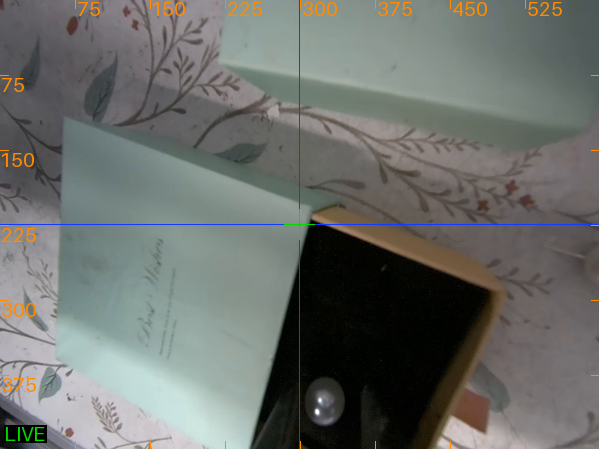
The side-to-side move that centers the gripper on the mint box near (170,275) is 6 cm to the left.
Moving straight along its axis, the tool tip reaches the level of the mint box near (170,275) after 2 cm.
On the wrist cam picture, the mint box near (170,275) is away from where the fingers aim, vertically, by 4 cm up.
